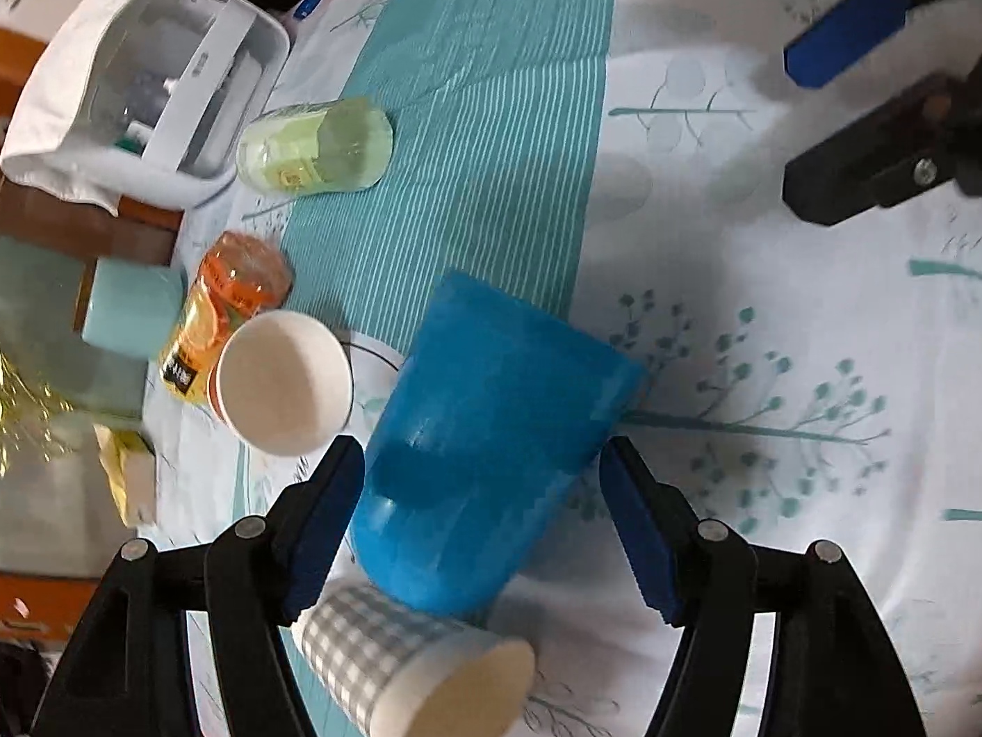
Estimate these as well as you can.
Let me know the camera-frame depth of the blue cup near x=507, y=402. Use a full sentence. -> In camera coordinates, the blue cup near x=507, y=402 has a depth of 4.1in.
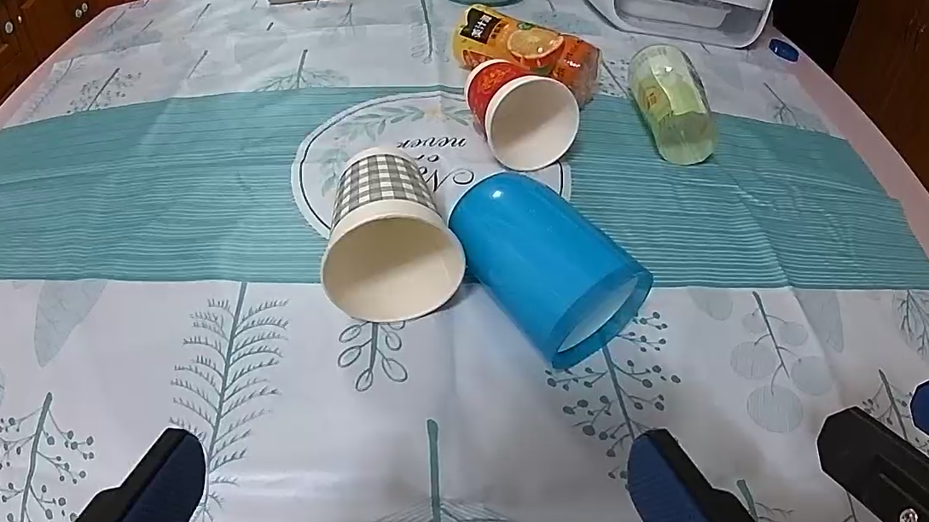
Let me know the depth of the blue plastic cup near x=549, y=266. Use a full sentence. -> In camera coordinates, the blue plastic cup near x=549, y=266 has a depth of 9.7in.
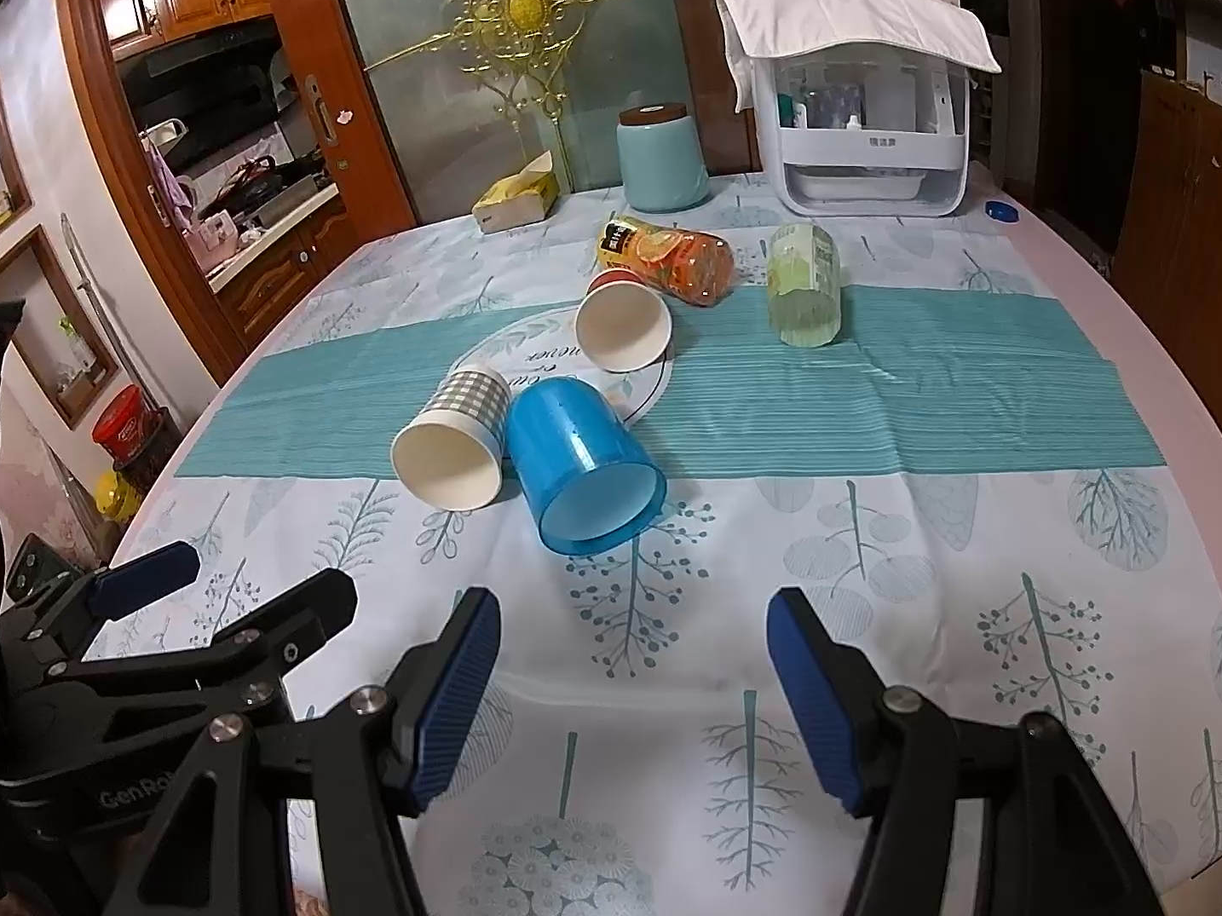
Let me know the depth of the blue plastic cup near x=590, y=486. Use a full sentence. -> In camera coordinates, the blue plastic cup near x=590, y=486 has a depth of 10.4in.
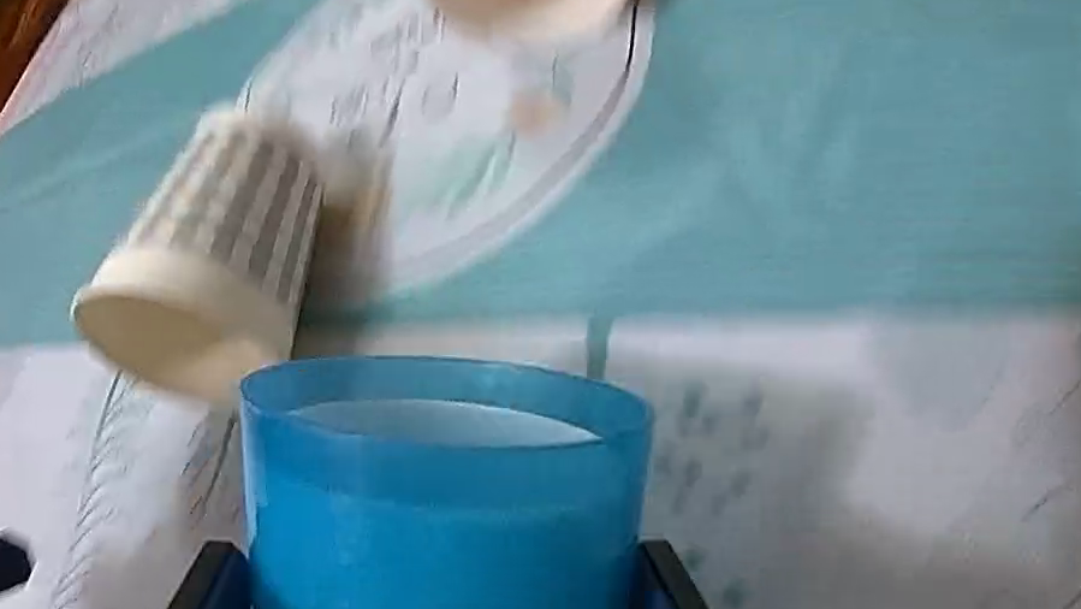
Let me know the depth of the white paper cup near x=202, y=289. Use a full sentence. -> In camera coordinates, the white paper cup near x=202, y=289 has a depth of 7.5in.
